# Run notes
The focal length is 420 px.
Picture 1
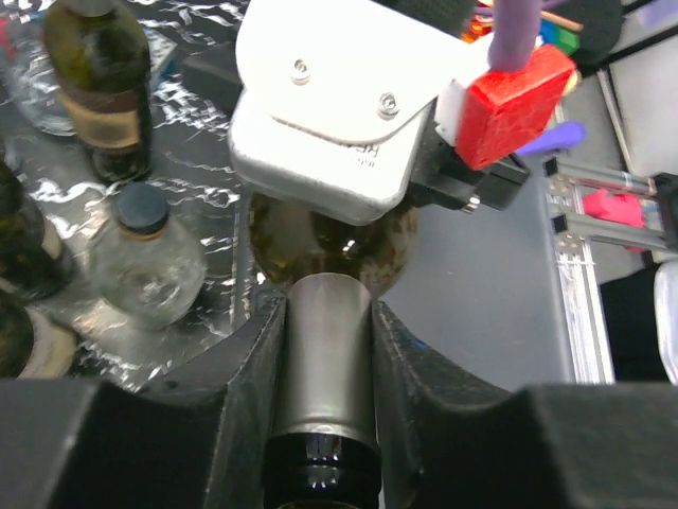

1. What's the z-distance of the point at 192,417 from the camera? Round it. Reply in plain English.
It's about 4 centimetres away.
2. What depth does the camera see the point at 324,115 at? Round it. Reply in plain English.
9 centimetres or so.
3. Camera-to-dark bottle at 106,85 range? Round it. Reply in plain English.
31 centimetres from the camera.
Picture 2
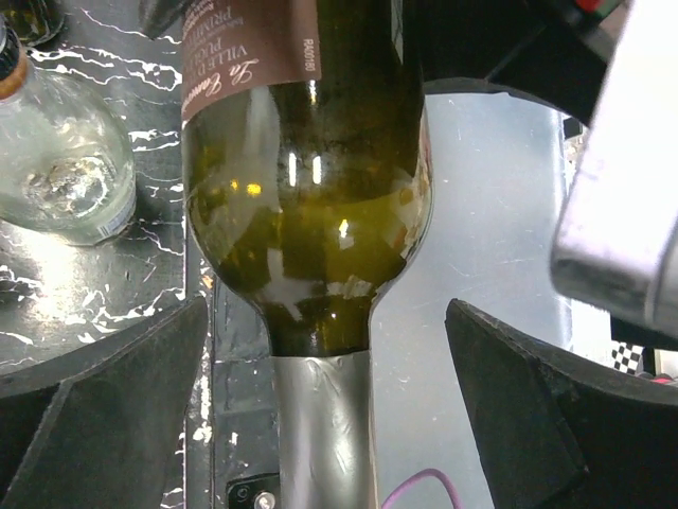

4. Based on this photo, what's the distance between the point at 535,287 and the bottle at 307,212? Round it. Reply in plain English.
Looks like 55 centimetres.
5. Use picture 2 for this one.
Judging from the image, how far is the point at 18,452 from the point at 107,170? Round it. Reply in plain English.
Close to 21 centimetres.
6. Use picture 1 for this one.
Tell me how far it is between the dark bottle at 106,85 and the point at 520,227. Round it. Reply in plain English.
My estimate is 61 centimetres.
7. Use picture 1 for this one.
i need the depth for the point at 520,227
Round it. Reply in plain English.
68 centimetres, roughly.
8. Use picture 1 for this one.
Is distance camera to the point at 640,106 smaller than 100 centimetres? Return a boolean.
False
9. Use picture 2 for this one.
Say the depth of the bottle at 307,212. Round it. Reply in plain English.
Roughly 10 centimetres from the viewpoint.
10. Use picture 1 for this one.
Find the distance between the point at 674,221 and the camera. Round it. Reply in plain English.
Close to 76 centimetres.
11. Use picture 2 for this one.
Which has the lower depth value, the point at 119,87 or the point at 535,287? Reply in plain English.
The point at 119,87.
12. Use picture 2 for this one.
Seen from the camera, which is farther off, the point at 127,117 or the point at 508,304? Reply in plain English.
The point at 508,304, by depth.
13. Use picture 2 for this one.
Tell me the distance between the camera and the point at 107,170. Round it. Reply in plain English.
23 centimetres.
